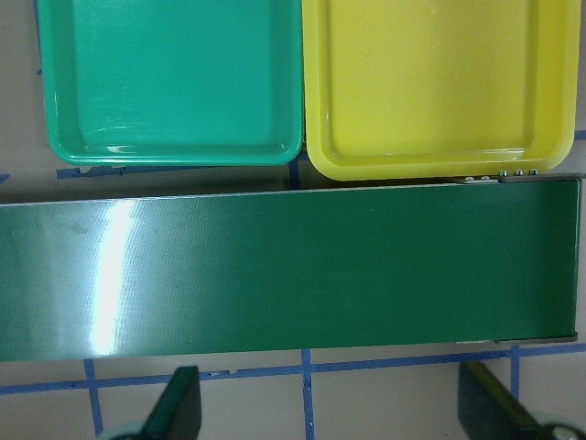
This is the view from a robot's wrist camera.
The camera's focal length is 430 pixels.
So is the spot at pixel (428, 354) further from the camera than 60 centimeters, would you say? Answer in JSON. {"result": false}
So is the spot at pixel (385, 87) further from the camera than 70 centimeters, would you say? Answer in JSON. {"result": false}
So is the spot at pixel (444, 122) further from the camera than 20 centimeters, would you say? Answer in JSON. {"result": true}
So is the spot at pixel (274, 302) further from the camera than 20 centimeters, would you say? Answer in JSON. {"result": true}
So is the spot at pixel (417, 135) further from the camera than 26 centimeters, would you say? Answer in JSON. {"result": true}
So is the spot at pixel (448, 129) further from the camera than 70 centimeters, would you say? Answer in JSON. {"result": false}
